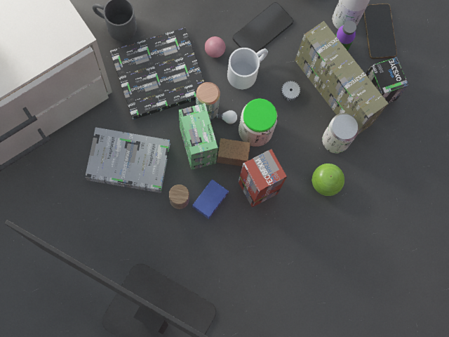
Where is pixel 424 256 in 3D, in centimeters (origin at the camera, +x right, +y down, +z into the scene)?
(46.5, 20.5, 190.1)

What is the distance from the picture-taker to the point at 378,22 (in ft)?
6.612

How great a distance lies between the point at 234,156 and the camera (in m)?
1.872

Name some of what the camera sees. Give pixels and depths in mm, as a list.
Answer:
- can (208, 97): 1825 mm

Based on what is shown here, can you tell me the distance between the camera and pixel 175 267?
187.4cm

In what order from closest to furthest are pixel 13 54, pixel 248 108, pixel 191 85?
pixel 13 54 → pixel 248 108 → pixel 191 85

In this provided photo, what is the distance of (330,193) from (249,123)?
251 millimetres

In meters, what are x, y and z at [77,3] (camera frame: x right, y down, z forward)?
(-0.360, -0.405, 2.005)

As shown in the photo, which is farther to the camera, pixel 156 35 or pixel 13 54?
pixel 156 35

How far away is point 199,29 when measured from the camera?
200.2 cm

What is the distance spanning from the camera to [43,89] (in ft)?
5.441

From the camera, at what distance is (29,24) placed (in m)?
1.631

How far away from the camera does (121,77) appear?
1.941 meters

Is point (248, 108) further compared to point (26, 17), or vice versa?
point (248, 108)

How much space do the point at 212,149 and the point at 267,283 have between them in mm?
340

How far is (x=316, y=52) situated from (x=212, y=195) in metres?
0.400

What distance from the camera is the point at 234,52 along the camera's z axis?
1895mm

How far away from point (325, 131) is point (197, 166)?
12.18 inches
